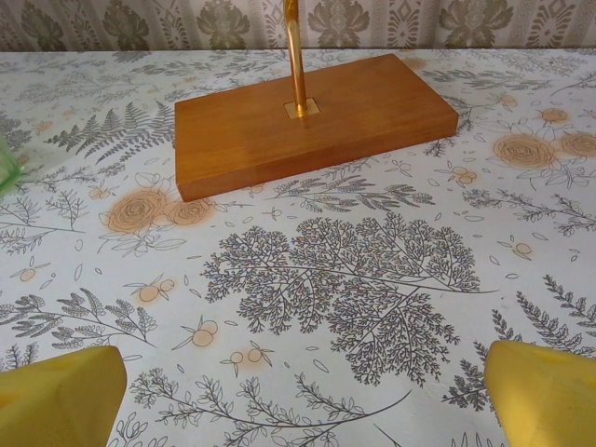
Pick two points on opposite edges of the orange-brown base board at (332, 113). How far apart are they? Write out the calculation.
True span ≈ 20.9 cm
Edge pixels: (176, 153), (432, 89)
Apparent span = √((432 - 176)² + (153 - 89)²) = 264 px
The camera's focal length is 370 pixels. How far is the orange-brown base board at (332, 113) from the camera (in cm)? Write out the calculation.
Distance = focal length × true span / apparent span = 370 × 20.9 / 264 = 29.3 cm
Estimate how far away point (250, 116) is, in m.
0.30
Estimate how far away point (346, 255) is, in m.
0.21
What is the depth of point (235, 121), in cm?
29.4
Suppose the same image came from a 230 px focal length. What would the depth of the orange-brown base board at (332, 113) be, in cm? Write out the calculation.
Distance = focal length × true span / apparent span = 230 × 20.9 / 264 = 18.2 cm
